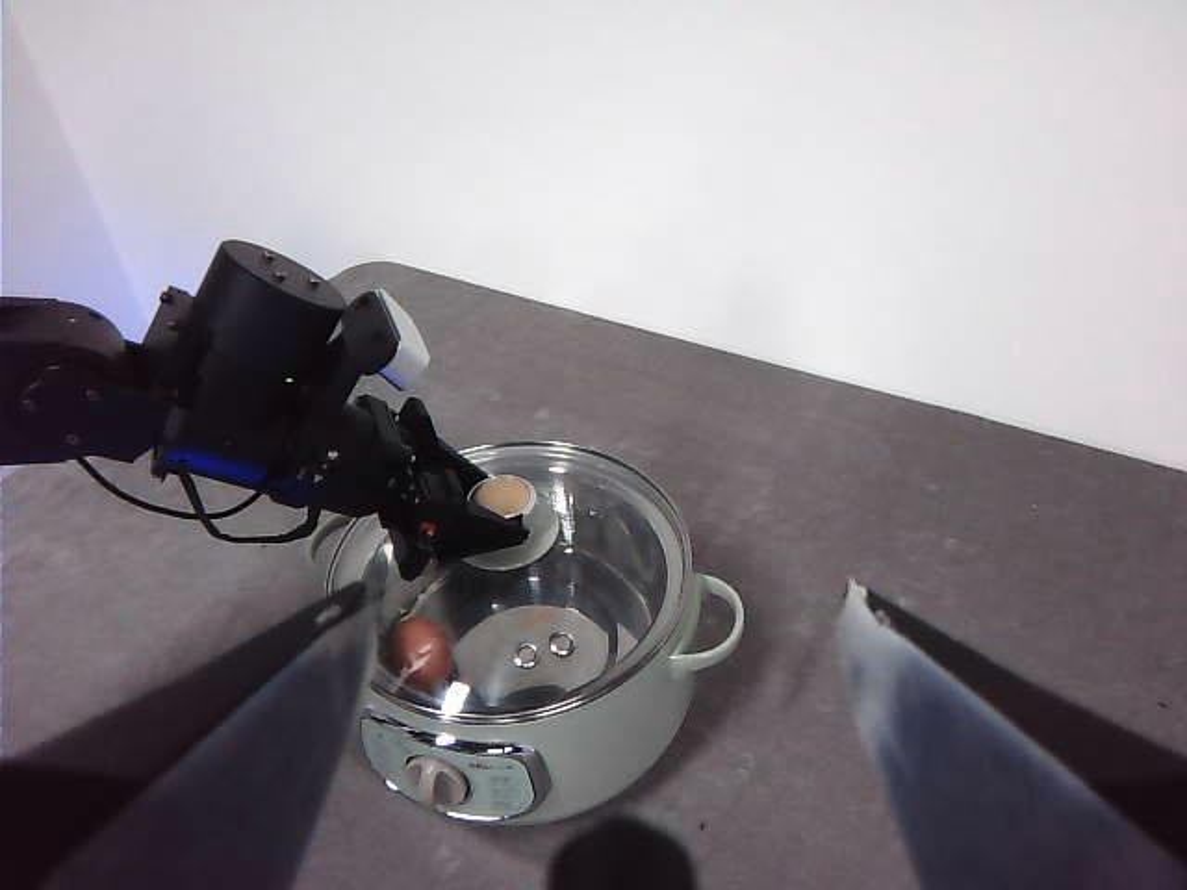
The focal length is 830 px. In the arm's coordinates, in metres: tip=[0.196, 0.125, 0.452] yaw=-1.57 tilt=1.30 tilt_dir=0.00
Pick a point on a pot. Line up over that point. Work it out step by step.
Pot: pixel (594, 751)
Spot straight below the gripper: below the picture
Error right in the picture ≈ -0.001 m
Error up in the picture ≈ 0.197 m
Picture right, in the arm's axes = (cos(yaw), sin(yaw)) = (cos(-1.57), sin(-1.57)) = (0.001, -1.000)
Picture up, in the arm's axes = (-sin(yaw), cos(yaw)) = (1.000, 0.001)
Move = error right × picture right + error up × picture up = -0.001 × (0.001, -1.000) + 0.197 × (1.000, 0.001) = (0.197, 0.001) m
Target = tip + move = (0.196, 0.125) + (0.197, 0.001) = (0.393, 0.126) m
Distance to move = √(0.197² + 0.001²) = 0.197 m
Already lined up (within 0.02 m)? 0.197 ≥ 0.02, so no
